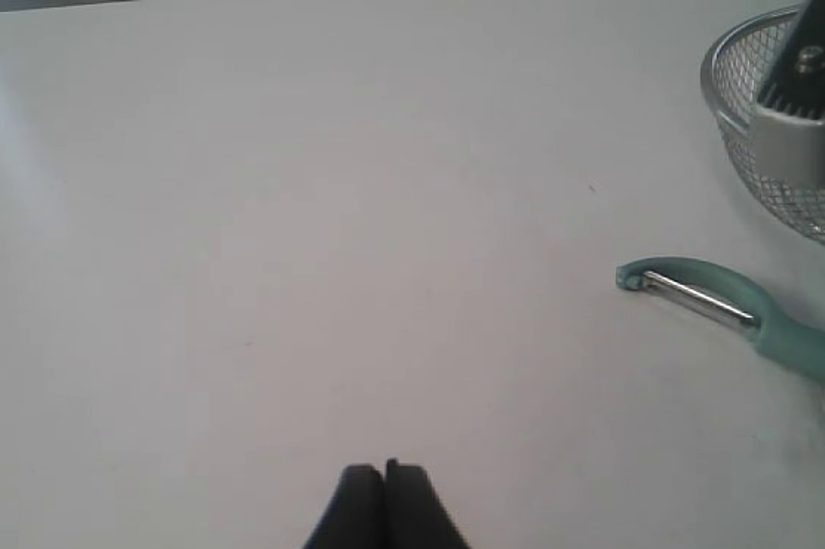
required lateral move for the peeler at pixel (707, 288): right
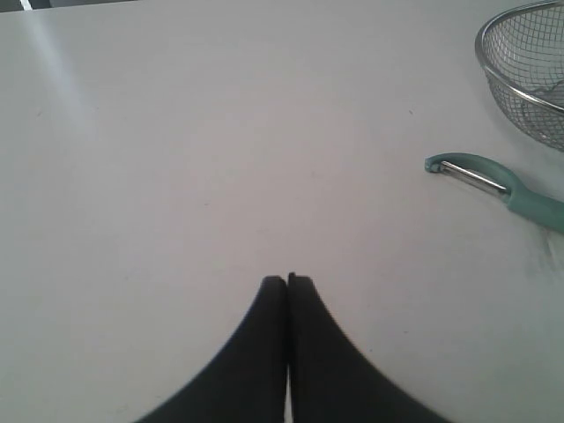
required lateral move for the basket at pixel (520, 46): right
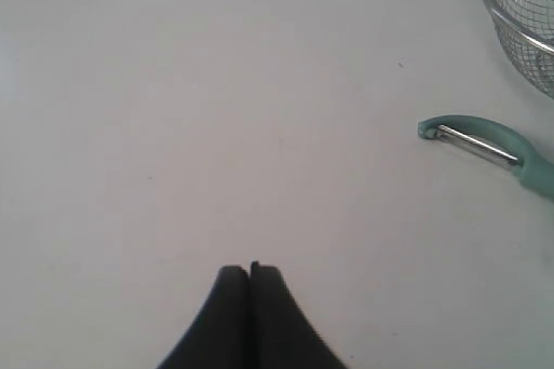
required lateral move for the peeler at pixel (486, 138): right
